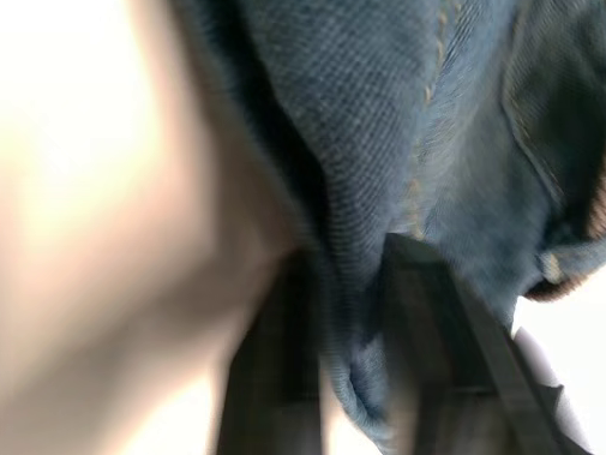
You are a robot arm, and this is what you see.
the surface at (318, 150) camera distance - 7 cm
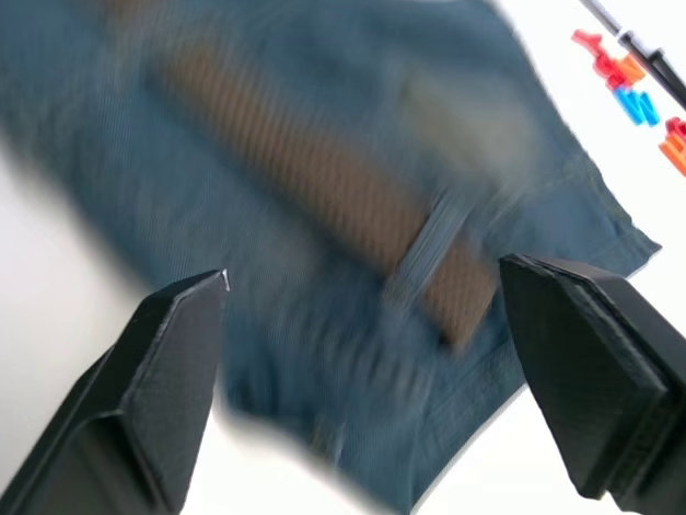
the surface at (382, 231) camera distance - 17 cm
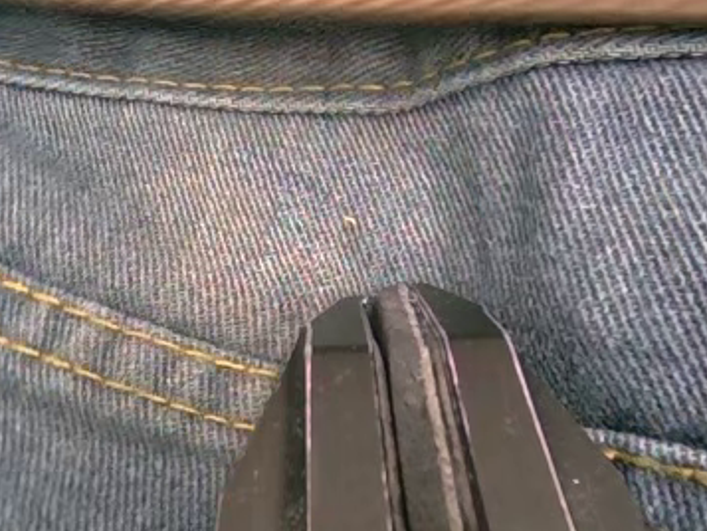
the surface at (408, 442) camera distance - 7 cm
